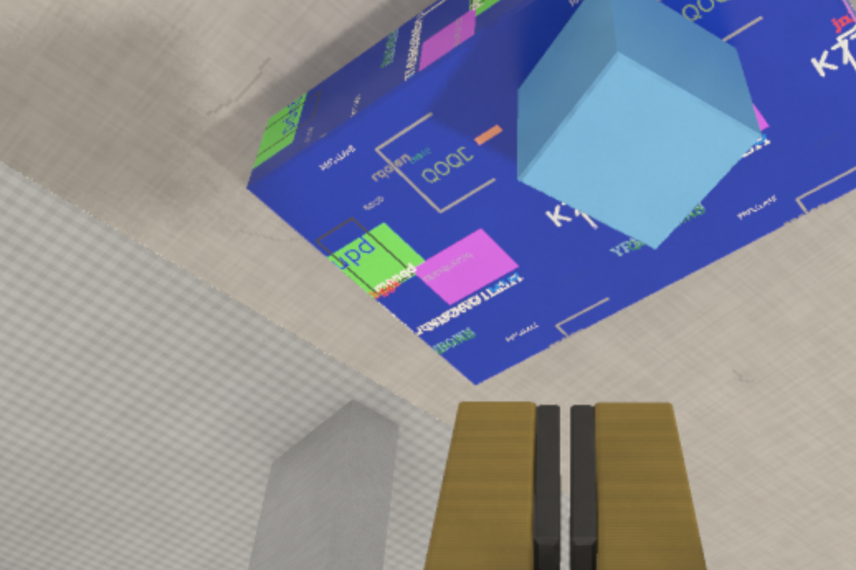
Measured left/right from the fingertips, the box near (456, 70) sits two centimetres to the left.
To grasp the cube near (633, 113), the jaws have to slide right.
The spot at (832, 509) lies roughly twenty-three centimetres from the fingertips.
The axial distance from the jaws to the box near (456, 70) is nine centimetres.
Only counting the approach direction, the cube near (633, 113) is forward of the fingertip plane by seven centimetres.
